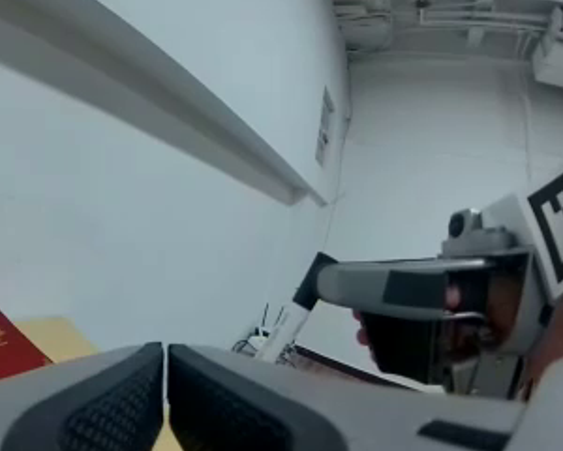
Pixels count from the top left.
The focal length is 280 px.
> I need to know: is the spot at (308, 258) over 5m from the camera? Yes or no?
no
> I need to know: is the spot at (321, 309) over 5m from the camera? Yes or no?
no
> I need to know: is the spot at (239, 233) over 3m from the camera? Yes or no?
no
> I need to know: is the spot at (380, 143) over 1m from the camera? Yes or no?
yes
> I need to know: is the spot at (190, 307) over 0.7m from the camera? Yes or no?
yes
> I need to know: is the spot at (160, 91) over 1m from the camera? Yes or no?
no
